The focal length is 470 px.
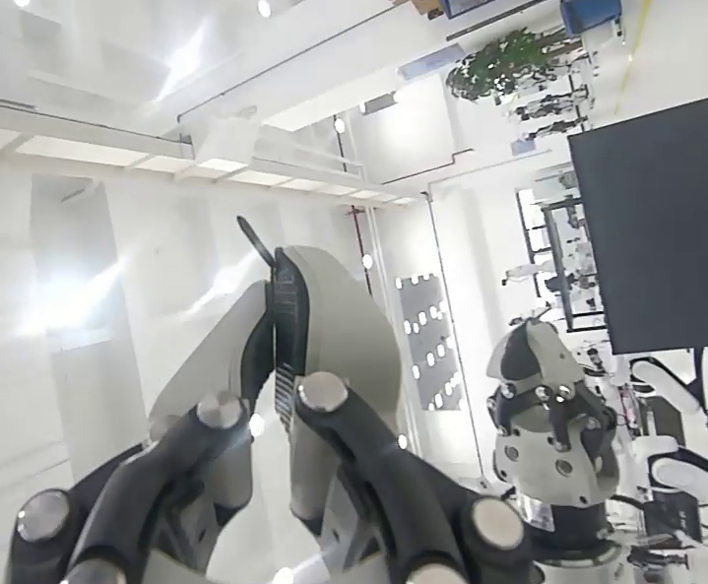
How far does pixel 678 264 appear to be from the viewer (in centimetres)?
159.6

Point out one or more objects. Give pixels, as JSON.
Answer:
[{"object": "black stub", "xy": [252, 234]}]

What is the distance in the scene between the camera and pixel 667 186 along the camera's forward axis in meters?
1.578

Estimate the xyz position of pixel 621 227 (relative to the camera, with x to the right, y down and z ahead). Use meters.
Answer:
(0.832, -0.202, 1.619)

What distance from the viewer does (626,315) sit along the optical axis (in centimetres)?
164.5

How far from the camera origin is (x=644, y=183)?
5.216ft

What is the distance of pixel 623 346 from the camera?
1643mm

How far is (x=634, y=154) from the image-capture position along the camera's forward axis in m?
1.588

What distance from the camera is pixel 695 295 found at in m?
1.597

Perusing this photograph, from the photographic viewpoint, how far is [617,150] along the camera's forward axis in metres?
1.598
